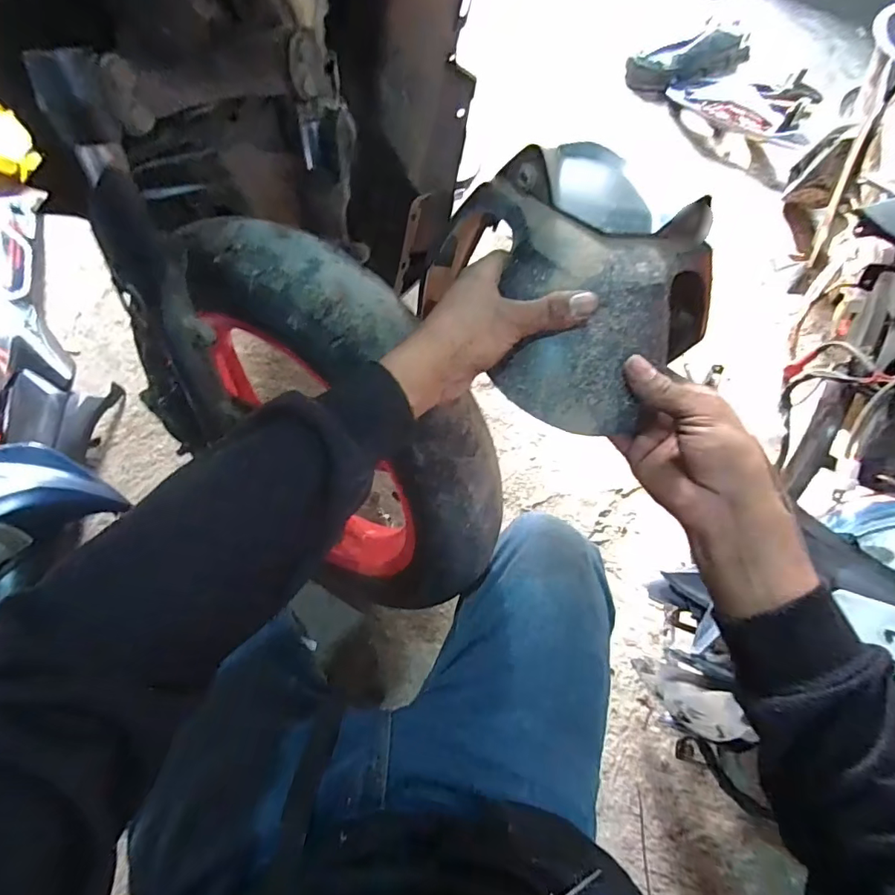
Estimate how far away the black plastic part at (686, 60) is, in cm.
132.0
